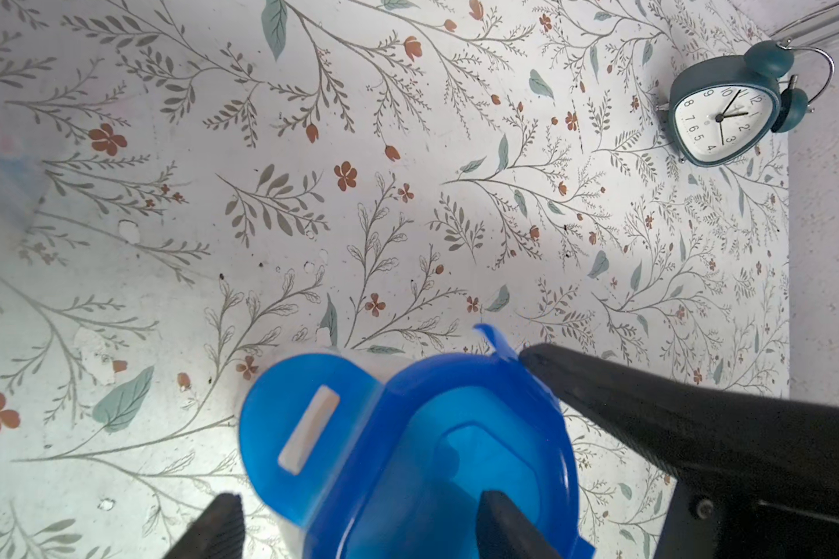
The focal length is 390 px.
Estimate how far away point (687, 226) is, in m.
0.42
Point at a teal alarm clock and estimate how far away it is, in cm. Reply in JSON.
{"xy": [727, 104], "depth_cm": 38.2}
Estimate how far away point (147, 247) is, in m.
0.19
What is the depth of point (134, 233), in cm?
19.1
